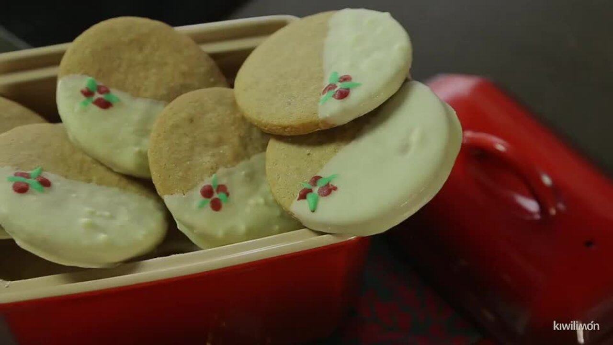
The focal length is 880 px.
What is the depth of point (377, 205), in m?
0.29
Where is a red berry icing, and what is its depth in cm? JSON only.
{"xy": [29, 181], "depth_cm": 30.7}
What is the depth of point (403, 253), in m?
0.40
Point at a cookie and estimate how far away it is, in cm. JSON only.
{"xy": [367, 166], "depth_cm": 30.4}
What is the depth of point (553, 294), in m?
0.33
